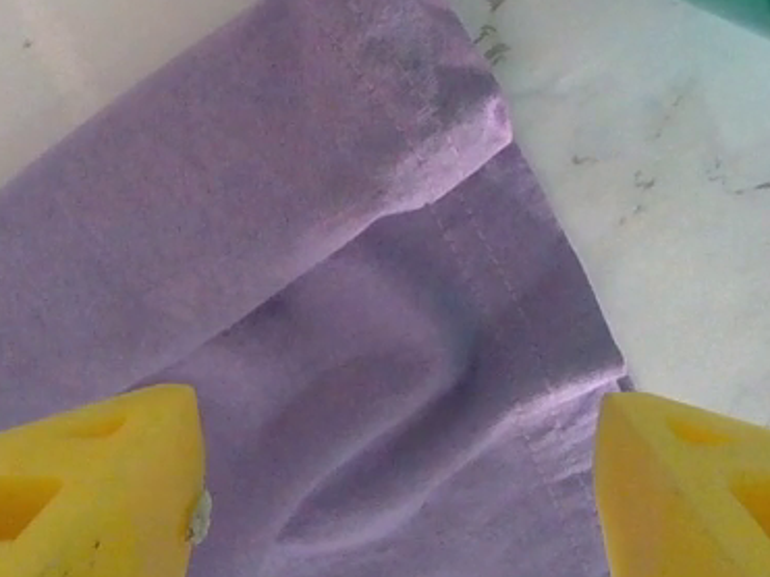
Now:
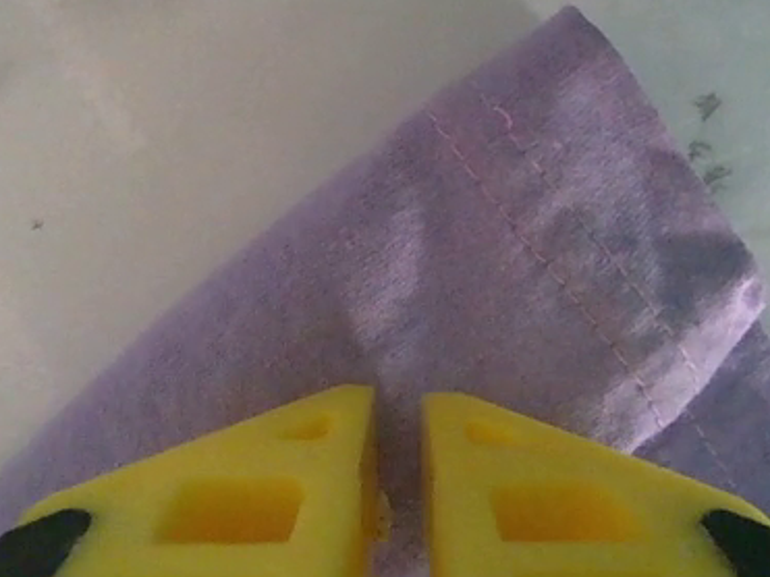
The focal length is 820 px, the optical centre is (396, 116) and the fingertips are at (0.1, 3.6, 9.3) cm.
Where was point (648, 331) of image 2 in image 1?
[426, 122]
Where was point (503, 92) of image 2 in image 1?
out of view
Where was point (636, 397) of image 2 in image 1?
[416, 168]
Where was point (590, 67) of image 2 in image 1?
out of view
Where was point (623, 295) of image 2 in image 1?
[410, 98]
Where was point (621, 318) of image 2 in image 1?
[409, 113]
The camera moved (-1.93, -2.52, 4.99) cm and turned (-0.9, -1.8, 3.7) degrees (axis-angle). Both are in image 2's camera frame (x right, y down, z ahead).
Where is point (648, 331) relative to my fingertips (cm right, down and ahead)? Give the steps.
Match in image 1: (426, 122)
Lens distortion: small
With the camera's turn undone = (426, 122) rotated by (0.9, 1.8, -3.7) degrees = (452, 106)
Shift in y = 106 − 331 = -225 px
Pixels from centre = 106 − 116 = -10 px
Depth = (focal length × move down − pixels from centre × move ahead) / shift = (820 × (-2.52) − (-10) × 4.99) / (-225) = (-2066.4 − (-49.9)) / (-225) = -2016.5 / (-225) = 9.0 cm
Right of the camera = (x − centre x) × depth / focal length = (648 − 396) × 9.0 / 820 = 2.8 cm
Down from the camera = (y − centre y) × depth / focal length = (331 − 116) × 9.0 / 820 = 2.4 cm
From the fingertips = (right, down, depth) − fingertips = (2.8, 2.4, 9.0) − (0.1, 3.6, 9.3) = (2.7, -1.2, -0.3) cm
Between the fingers? maybe
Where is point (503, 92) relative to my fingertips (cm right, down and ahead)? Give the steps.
Match in image 1: out of view, so can't triangulate
Estimated depth ≈ 9.5 cm
Right of the camera = (x − centre x) × depth / focal length = (503 − 396) × 9.5 / 820 = 1.2 cm
Down from the camera = (y − centre y) × depth / focal length = (92 − 116) × 9.5 / 820 = -0.3 cm
From the fingertips = (right, down, depth) − fingertips = (1.2, -0.3, 9.5) − (0.1, 3.6, 9.3) = (1.1, -3.9, 0.2) cm
Between the fingers? no
